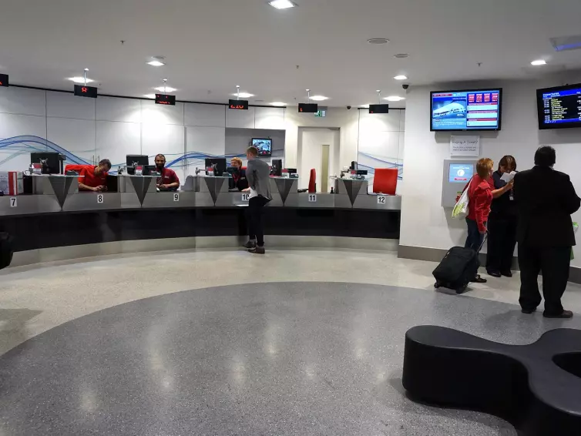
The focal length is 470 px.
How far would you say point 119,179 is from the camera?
7551 mm

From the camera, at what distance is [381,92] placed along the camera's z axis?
9.37m

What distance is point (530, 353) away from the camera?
282cm

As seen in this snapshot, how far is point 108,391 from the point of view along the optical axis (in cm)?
294

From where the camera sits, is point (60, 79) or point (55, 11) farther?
point (60, 79)

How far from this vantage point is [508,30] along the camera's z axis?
4.96 m

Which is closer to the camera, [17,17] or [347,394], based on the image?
[347,394]

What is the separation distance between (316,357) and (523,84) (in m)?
5.65

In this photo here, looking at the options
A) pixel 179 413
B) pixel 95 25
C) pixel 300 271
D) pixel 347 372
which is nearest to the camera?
pixel 179 413

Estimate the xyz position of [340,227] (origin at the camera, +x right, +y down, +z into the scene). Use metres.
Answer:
(0.93, 0.18, 8.73)

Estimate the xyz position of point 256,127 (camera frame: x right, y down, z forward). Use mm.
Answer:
(-878, -2319, 12164)

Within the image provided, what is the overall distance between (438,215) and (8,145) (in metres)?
8.80

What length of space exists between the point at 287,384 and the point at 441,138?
5.64m

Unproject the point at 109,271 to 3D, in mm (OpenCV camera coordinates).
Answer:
(-2406, 710, 6297)

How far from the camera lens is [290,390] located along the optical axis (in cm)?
302

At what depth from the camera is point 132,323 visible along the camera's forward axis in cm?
423

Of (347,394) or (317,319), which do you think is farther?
(317,319)

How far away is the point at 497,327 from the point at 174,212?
5.43 meters

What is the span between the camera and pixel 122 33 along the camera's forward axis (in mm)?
5695

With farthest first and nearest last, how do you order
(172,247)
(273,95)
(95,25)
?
(273,95) → (172,247) → (95,25)

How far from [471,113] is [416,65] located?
1.31 m

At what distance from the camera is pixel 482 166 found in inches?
233

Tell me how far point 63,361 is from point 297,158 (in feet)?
31.8
